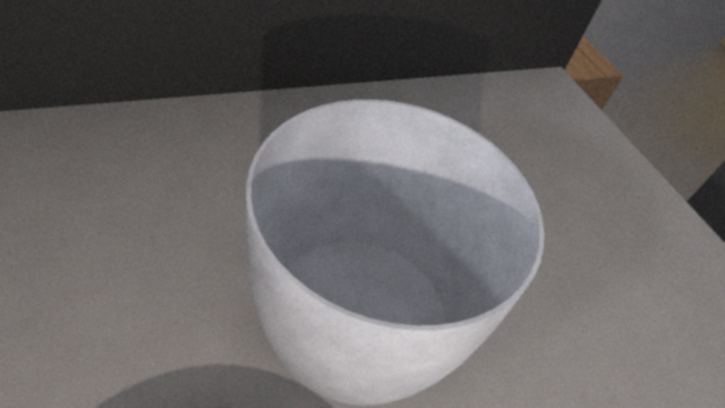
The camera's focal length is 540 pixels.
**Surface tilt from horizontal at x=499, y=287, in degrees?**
86 deg.

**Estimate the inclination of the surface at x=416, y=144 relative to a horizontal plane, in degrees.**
89 deg.

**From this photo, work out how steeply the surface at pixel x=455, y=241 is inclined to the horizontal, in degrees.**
82 deg.

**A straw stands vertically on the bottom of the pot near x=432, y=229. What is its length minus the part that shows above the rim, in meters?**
0.18 metres.

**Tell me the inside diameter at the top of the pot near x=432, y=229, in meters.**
0.22 metres.

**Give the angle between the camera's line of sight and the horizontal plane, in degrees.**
48 deg.

